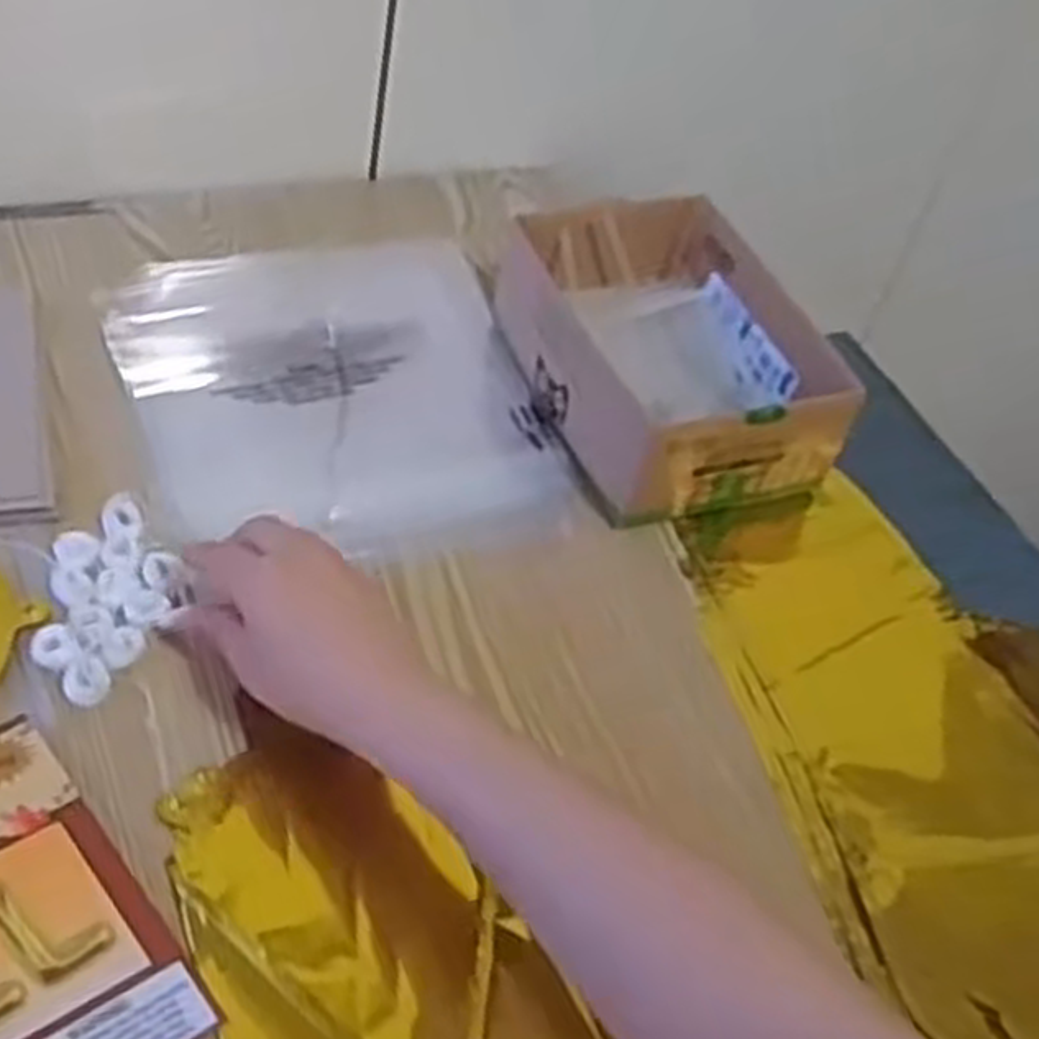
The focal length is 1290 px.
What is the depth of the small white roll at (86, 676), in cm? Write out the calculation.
Edge pixels: (86, 652), (86, 708)
Actual size ≈ 2.4 cm
Apparent size = 708 - 652 = 56 px
Depth = focal length · actual size / apparent size = 1290 · 2.4 / 56 = 55.3 cm
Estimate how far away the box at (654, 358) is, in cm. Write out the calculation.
Edge pixels: (515, 358), (844, 361)
Actual size ≈ 17.8 cm
Apparent size = √((844 - 515)² + (361 - 358)²) = 329 px
Depth = focal length · actual size / apparent size = 1290 · 17.8 / 329 = 69.8 cm
